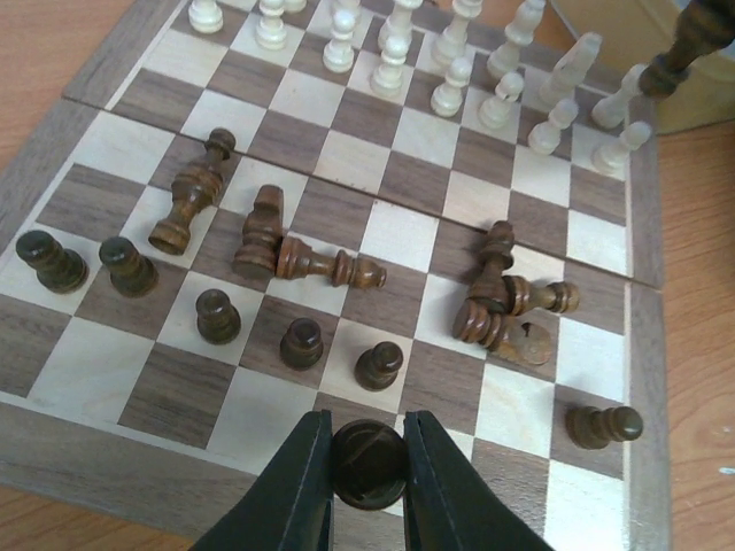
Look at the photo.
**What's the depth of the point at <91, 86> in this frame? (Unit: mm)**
Roughly 198 millimetres.

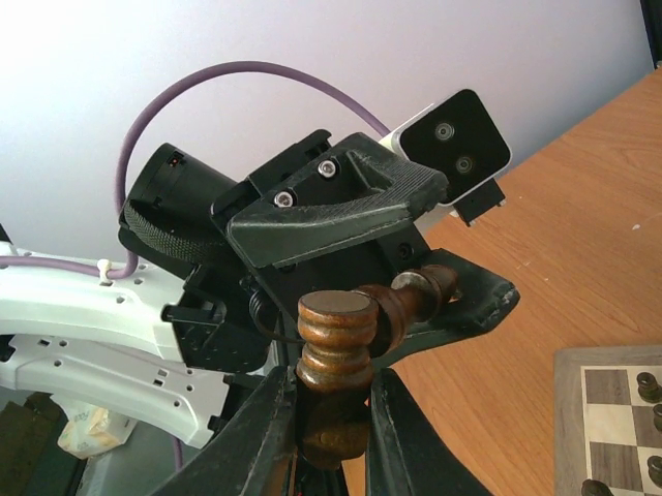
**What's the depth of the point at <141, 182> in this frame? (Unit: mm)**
Roughly 219 millimetres.

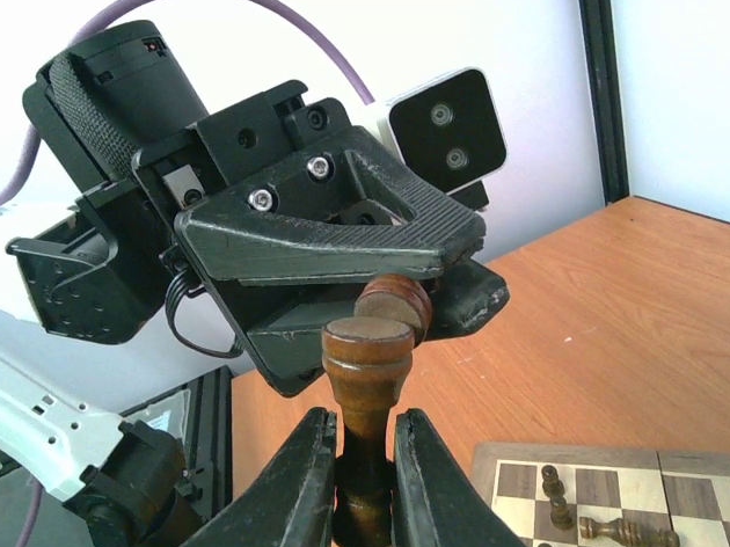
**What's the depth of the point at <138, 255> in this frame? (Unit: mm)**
Roughly 225 millimetres.

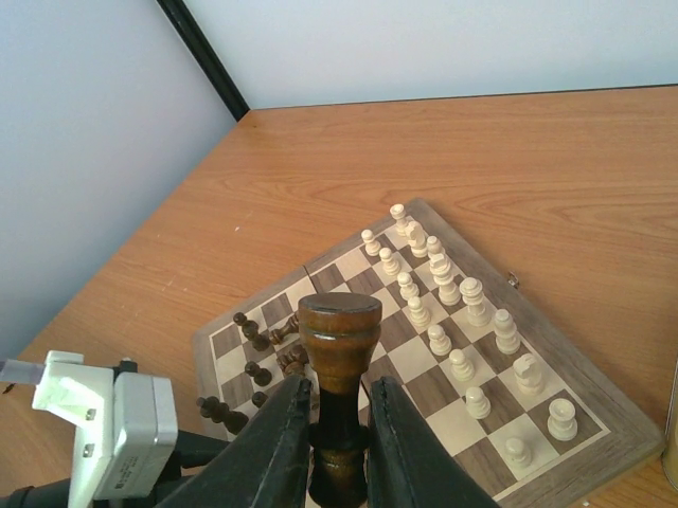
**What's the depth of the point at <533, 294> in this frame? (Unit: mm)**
Roughly 347 millimetres.

